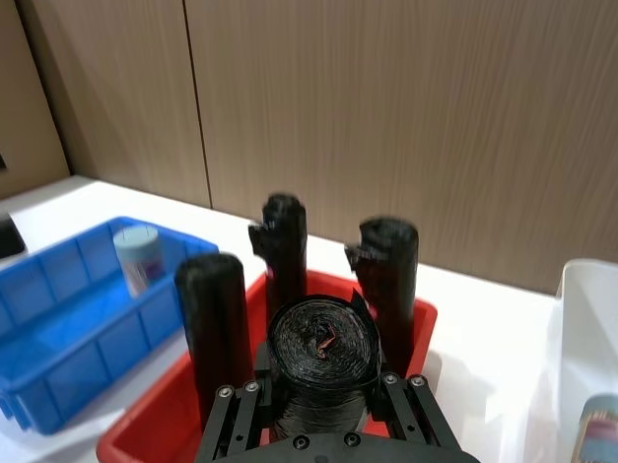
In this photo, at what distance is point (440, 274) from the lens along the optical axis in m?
0.533

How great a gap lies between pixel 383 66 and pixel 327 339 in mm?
409

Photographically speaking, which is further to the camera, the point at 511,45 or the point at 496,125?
the point at 496,125

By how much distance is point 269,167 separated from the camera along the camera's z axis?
60.8 cm

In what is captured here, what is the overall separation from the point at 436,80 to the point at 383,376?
15.65 inches

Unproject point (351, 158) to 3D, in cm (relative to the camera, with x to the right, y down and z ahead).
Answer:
(5.8, -10.1, 53.6)

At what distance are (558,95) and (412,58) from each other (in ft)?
0.516

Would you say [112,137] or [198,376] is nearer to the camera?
[198,376]

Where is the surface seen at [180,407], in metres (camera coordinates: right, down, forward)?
(-0.100, 0.138, 0.303)

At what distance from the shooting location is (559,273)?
1.550 feet

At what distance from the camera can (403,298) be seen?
0.309 meters

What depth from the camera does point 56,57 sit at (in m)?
0.712

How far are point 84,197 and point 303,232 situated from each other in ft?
1.947

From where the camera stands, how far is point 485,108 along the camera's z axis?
432mm

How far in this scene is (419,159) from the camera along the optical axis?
0.492 meters

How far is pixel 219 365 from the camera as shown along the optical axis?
10.74 inches

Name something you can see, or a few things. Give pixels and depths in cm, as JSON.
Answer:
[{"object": "black roll", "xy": [324, 363], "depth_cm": 13.2}]

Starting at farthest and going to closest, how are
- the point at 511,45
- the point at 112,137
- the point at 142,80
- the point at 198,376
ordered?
1. the point at 112,137
2. the point at 142,80
3. the point at 511,45
4. the point at 198,376
